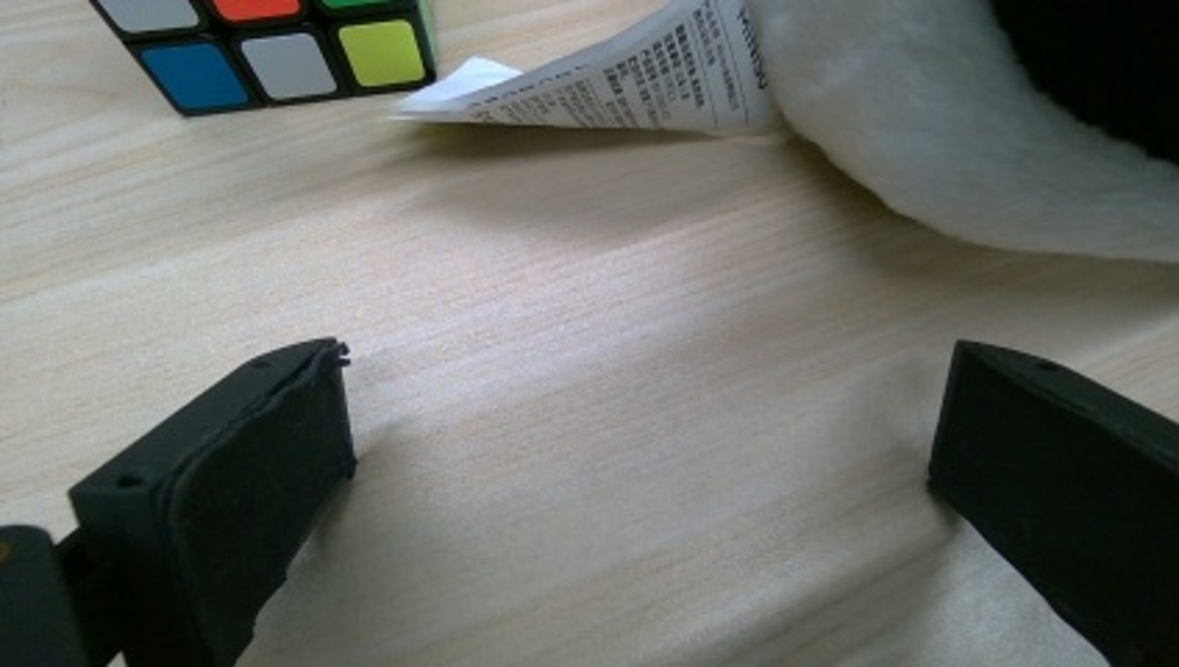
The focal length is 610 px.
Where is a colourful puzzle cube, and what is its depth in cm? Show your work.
Position in the image: (232, 54)
Edges: (134, 58), (432, 58)
Span in pixels = 432 - 134 = 298 px
Actual span ≈ 5.7 cm
Depth = focal length * actual span / span in pixels = 610 * 5.7 / 298 = 11.7 cm
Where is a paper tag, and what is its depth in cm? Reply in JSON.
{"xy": [674, 76], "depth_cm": 10.7}
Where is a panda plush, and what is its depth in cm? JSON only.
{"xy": [988, 104], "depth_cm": 7.4}
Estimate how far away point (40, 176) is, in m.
0.124
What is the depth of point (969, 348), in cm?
7.9
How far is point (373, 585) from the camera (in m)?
0.090
